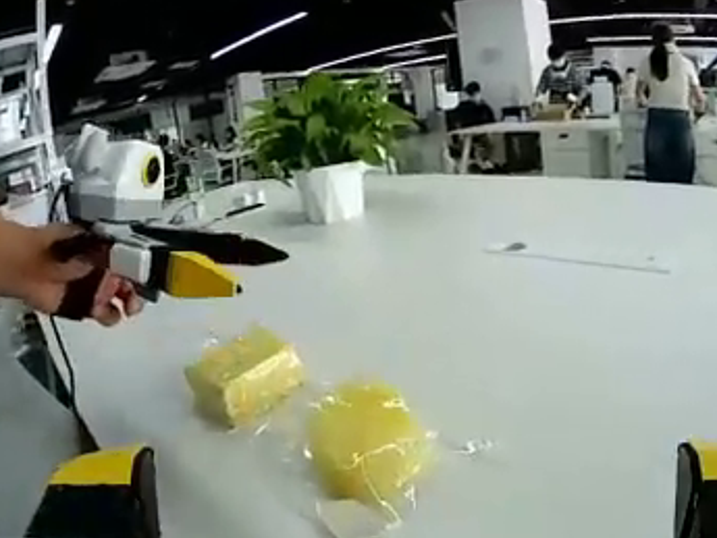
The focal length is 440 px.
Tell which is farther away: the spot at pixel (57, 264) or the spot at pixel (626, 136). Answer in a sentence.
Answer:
The spot at pixel (626, 136) is more distant.
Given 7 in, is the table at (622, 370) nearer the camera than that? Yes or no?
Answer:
no
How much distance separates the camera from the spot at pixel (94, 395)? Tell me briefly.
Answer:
16.3 in.
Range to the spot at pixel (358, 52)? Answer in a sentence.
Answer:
The depth is 217.0 in.
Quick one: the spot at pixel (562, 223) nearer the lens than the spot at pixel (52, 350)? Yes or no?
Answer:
no
